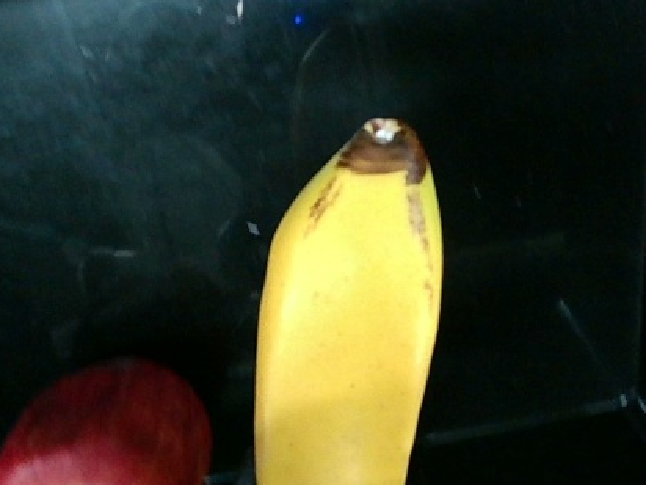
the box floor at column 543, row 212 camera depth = 23.0cm
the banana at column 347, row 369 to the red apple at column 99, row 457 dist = 12.5cm
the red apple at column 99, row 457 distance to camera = 19.9cm
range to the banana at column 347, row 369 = 11.1cm
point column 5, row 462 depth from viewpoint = 20.6cm
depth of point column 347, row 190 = 10.3cm
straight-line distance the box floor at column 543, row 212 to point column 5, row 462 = 20.8cm
